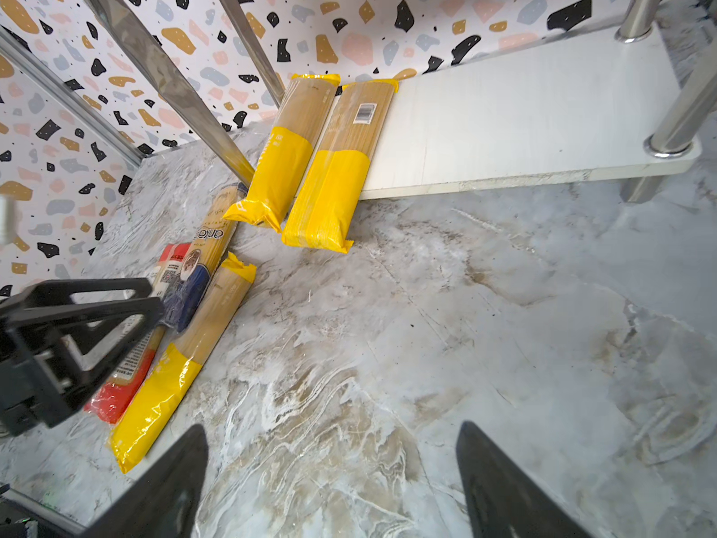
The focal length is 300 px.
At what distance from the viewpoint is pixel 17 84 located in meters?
0.595

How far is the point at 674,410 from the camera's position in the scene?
0.264 meters

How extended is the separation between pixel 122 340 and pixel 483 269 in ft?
1.152

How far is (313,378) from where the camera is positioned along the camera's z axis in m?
0.365

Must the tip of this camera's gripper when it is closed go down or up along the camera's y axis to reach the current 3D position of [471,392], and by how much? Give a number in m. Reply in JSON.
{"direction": "down", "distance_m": 0.064}

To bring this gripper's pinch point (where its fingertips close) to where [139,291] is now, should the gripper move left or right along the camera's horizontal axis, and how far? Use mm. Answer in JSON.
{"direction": "left", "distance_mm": 197}

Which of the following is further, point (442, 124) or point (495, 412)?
point (442, 124)

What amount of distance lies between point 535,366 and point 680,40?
1.469 feet

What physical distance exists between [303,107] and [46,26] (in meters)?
0.599

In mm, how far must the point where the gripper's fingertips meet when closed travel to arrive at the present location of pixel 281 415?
298

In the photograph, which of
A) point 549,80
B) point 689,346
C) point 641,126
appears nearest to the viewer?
point 689,346

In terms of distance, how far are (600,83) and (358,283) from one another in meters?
0.333

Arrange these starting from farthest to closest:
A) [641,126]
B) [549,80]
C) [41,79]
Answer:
1. [41,79]
2. [549,80]
3. [641,126]

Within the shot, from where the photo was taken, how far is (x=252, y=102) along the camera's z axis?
67.0 cm

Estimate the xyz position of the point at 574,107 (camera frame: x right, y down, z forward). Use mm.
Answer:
(227, -160, 340)

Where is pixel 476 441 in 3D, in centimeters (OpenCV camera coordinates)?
(3.2, 4.4, 8.6)

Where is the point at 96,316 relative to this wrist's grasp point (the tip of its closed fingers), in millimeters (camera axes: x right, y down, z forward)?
(-163, -20, 89)

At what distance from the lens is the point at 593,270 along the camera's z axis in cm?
32.6

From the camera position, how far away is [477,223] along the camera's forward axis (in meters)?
0.389

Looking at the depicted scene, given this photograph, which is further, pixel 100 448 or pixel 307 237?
pixel 100 448

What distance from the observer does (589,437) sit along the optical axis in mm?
271

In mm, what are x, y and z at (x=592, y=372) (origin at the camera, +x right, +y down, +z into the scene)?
(206, 86, 290)

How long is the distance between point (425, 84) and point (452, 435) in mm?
416

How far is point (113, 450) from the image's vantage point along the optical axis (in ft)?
1.230

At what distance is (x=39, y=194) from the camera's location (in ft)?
2.051

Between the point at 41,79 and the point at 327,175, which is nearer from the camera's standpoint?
the point at 327,175

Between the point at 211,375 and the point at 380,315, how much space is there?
253mm
